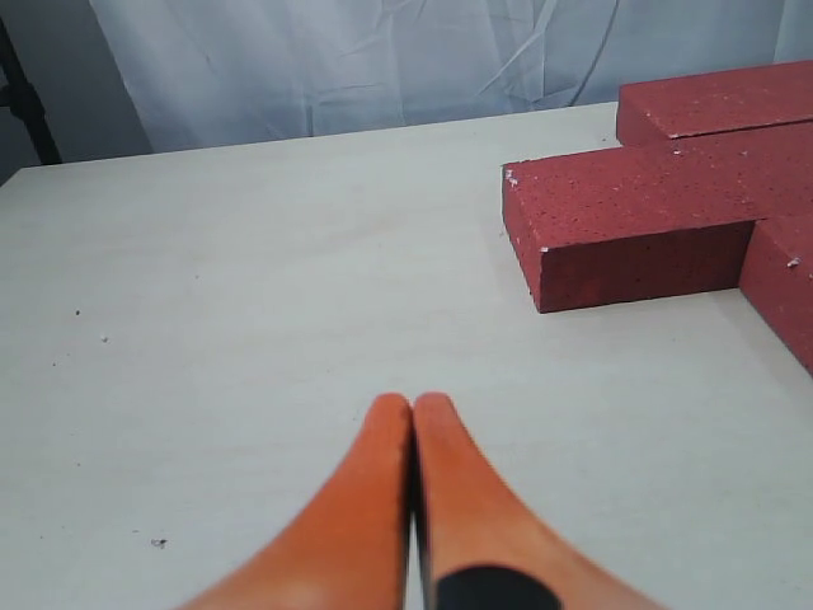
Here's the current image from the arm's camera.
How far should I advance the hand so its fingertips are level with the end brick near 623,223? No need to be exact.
~0.28 metres
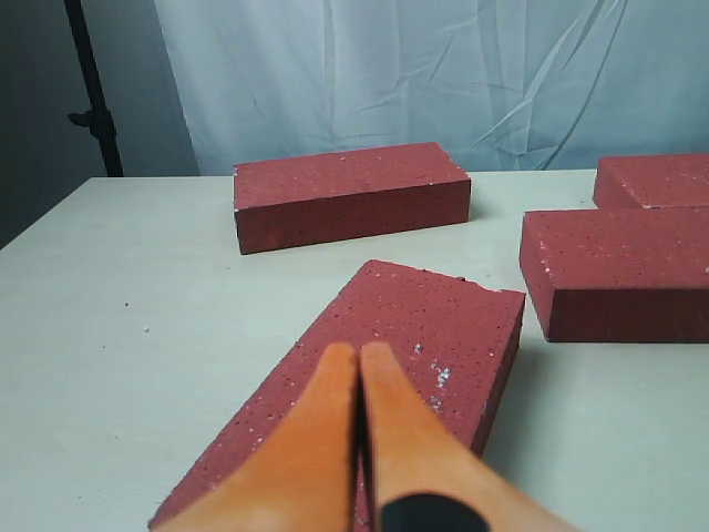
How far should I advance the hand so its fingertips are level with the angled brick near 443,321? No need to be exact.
~0.21 metres
